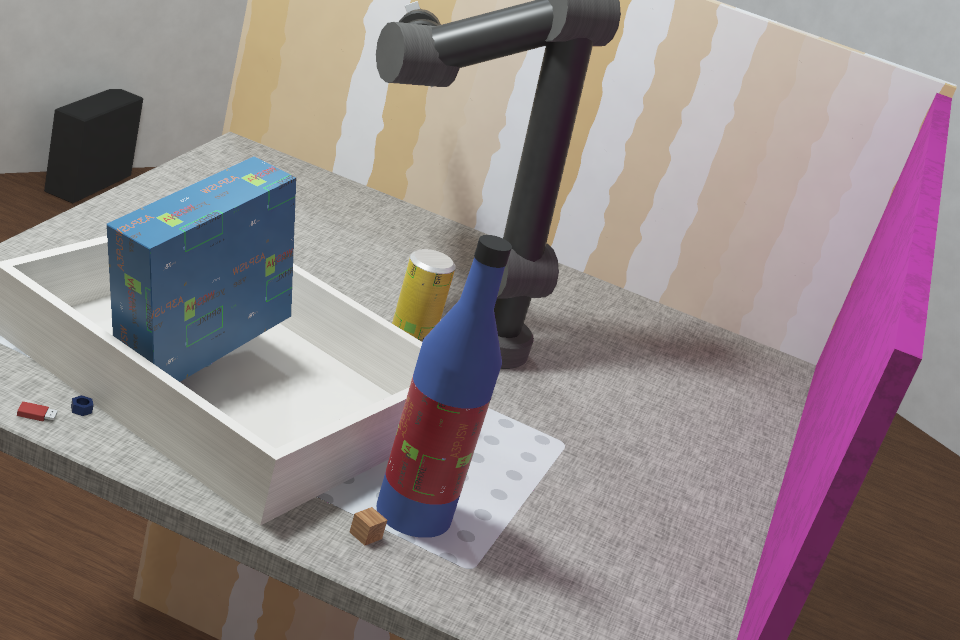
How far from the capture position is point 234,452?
1.25 meters

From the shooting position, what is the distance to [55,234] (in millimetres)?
1637

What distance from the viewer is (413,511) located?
129.1 centimetres

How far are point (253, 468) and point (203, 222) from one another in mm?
246

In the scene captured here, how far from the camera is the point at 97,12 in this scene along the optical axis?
375.0cm

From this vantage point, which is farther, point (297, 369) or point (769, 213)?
point (769, 213)

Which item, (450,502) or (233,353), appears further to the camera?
(233,353)

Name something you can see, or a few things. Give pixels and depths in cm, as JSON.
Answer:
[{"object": "cube", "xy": [368, 526], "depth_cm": 126.3}, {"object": "bottle", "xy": [446, 404], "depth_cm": 123.6}]

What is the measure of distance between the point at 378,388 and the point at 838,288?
0.69 m

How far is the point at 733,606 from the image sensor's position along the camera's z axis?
1.34 meters

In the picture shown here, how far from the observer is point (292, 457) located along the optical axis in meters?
1.25

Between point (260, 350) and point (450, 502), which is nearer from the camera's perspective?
point (450, 502)

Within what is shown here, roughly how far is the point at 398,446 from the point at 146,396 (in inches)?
9.76

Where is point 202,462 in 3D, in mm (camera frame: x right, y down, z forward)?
(-261, 134, 1281)

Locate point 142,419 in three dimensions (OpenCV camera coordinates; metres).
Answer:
(-0.326, 0.096, 1.317)

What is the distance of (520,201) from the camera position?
1.57m

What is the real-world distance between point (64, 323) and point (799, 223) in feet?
3.19

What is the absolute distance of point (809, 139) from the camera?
70.07 inches
